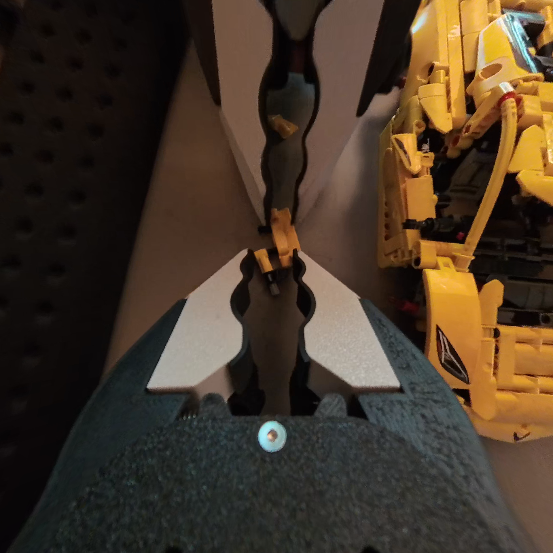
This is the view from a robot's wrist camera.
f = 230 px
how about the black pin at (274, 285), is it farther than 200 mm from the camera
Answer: no
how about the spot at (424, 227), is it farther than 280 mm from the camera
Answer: no
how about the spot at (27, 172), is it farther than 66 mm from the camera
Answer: yes
